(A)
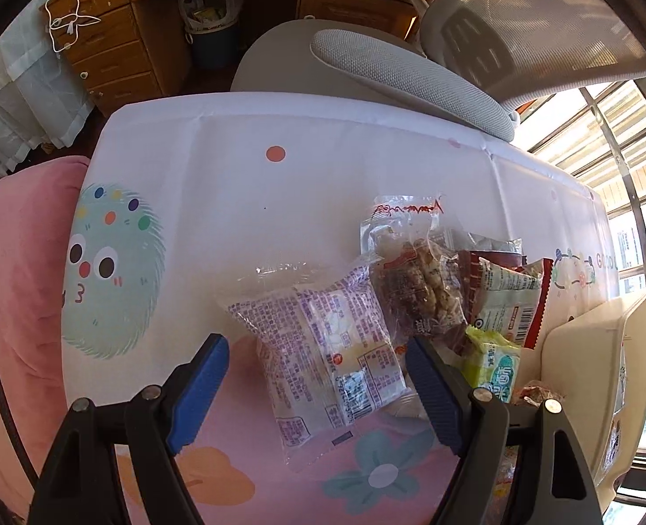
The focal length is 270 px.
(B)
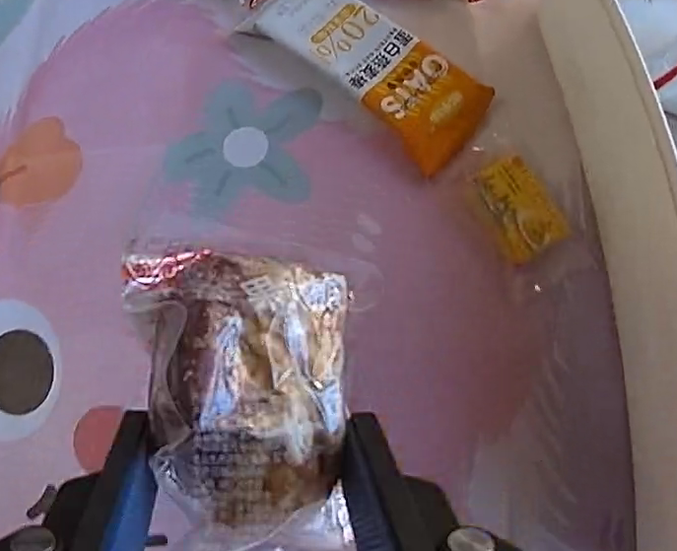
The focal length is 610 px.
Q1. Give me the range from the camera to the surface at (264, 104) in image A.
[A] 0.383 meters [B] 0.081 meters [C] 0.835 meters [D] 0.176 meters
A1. D

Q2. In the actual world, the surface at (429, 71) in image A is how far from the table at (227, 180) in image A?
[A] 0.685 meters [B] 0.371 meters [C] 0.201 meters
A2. C

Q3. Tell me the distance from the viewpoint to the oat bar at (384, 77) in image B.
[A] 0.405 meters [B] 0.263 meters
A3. B

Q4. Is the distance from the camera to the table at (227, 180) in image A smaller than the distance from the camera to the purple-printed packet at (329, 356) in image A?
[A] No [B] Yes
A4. A

